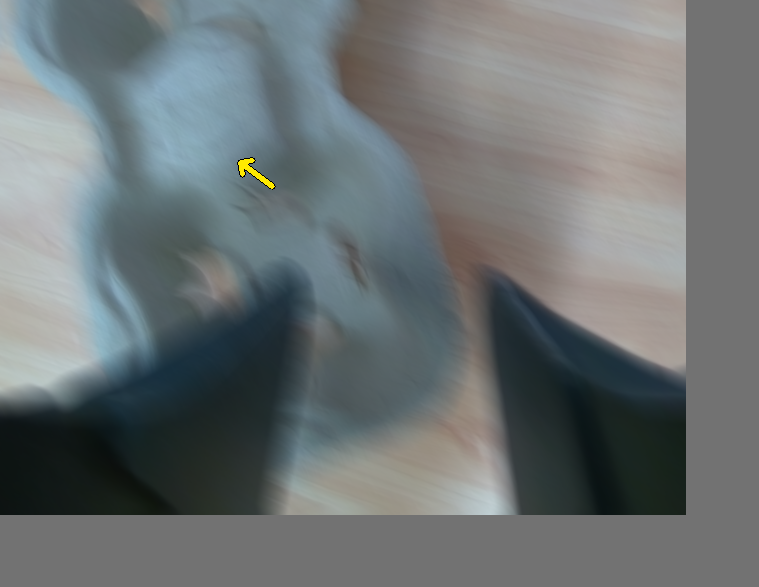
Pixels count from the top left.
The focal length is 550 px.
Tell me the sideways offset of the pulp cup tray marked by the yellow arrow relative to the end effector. 4.3 cm to the left.
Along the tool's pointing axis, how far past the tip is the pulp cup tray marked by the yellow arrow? 3.1 cm.
